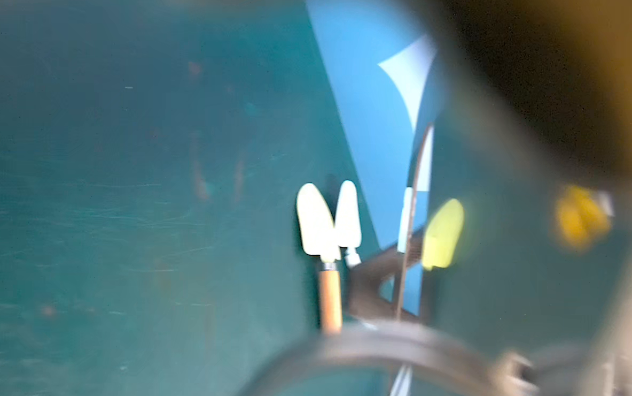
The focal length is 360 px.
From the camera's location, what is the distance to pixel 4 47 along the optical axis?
23.3 cm

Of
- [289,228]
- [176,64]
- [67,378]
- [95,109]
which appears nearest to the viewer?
[67,378]

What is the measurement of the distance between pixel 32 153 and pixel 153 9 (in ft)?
0.50

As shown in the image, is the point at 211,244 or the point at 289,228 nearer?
the point at 211,244

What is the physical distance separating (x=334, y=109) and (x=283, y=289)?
0.30 meters

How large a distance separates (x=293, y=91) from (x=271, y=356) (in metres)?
0.29

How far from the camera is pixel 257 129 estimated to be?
0.40 metres

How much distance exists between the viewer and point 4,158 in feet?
0.72

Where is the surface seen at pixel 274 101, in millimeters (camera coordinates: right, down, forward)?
(-43, -101, 433)

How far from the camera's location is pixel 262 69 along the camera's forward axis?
428 millimetres

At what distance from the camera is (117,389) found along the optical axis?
0.752 feet

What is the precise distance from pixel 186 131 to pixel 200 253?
0.305 feet

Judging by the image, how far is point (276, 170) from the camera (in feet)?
1.32

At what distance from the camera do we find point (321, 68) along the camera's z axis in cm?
56.0

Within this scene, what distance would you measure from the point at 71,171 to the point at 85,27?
9.4 centimetres

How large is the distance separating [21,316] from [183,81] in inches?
7.57

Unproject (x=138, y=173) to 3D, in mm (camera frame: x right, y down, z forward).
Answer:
(-117, -15, 276)

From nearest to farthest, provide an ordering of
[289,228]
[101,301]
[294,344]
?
1. [101,301]
2. [294,344]
3. [289,228]

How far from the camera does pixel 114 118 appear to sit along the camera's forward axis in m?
0.27

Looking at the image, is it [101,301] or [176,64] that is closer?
[101,301]

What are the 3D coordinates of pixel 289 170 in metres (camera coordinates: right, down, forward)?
(-0.026, -0.027, 0.425)

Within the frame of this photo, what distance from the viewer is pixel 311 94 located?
514 millimetres
